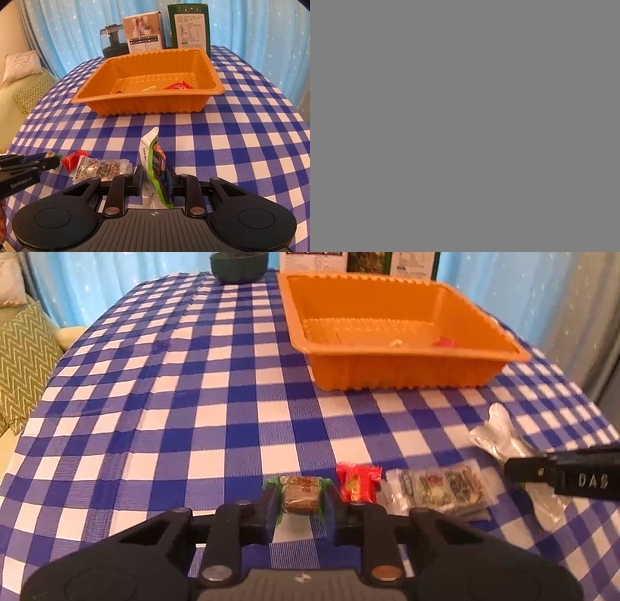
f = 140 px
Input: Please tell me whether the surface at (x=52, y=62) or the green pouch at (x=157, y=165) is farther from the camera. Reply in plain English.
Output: The surface at (x=52, y=62) is further away.
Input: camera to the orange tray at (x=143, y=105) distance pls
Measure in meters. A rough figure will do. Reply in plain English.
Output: Approximately 0.25 m.
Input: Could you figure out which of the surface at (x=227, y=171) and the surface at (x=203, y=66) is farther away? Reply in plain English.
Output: The surface at (x=203, y=66) is further.
